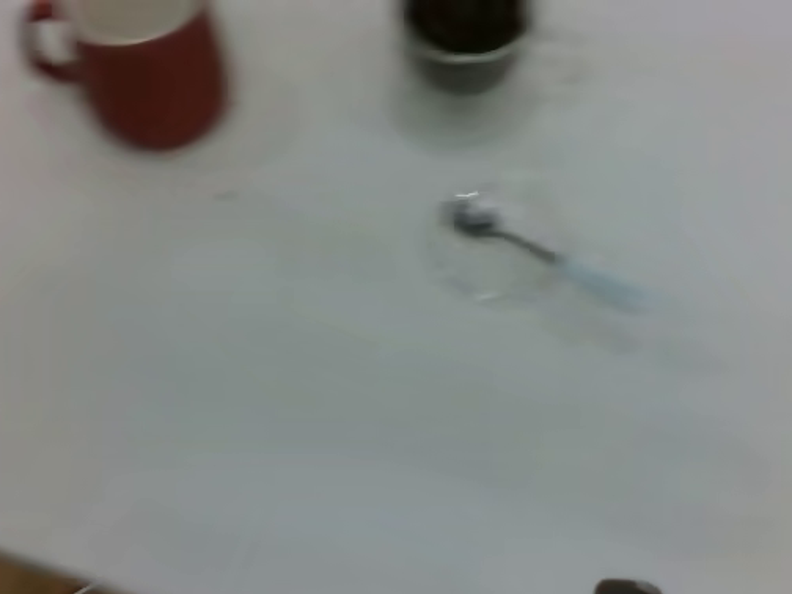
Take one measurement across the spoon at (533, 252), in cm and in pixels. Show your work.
Physical size ~ 13.0 cm
Endpoints: (447, 200), (632, 312)
Apparent size = sqrt((632 - 447)**2 + (312 - 200)**2) = 216 px
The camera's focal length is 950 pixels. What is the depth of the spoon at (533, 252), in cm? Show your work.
Depth = focal length * physical size / apparent size = 950 * 13.0 / 216 = 57.2 cm
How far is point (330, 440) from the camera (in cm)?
51.1
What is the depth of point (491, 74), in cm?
56.3
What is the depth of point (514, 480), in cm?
50.0
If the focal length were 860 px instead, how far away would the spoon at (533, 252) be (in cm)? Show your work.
Depth = focal length * physical size / apparent size = 860 * 13.0 / 216 = 51.8 cm
